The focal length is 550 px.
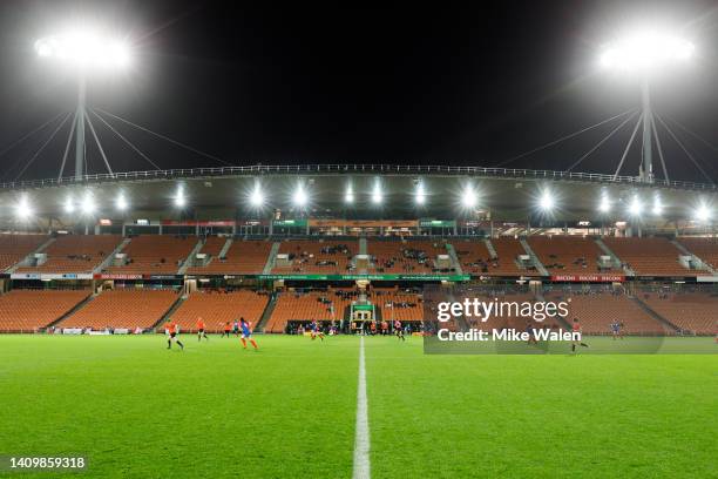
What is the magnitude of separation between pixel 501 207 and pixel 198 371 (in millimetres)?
45531

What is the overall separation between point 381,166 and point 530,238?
74.3 ft

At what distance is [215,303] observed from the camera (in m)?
50.6

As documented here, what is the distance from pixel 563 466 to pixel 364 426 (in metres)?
2.98

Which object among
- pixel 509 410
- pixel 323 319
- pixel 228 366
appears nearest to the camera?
pixel 509 410

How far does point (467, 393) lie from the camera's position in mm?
11242

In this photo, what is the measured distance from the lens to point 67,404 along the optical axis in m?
9.71

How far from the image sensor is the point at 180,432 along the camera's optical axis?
745 cm

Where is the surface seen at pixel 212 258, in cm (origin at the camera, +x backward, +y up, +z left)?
(-5500, -194, 1466)

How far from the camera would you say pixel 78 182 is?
1829 inches

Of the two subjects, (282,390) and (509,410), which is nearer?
(509,410)

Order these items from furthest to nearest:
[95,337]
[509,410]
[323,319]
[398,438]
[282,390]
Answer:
1. [323,319]
2. [95,337]
3. [282,390]
4. [509,410]
5. [398,438]

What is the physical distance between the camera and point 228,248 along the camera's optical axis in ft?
188

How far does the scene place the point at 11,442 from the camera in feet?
22.4

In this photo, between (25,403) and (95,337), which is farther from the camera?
(95,337)

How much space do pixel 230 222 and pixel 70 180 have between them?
16.6 m

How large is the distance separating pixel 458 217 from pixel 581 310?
17259 millimetres

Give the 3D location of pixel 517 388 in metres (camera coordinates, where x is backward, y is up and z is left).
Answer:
(-12.20, -3.31, -3.54)

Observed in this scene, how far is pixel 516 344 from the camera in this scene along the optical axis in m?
28.9

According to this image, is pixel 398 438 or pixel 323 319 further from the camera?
pixel 323 319

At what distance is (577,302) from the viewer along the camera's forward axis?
151 feet

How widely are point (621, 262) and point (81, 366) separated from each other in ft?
165

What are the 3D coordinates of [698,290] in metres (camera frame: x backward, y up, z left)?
(-48.38, -4.51, -29.99)
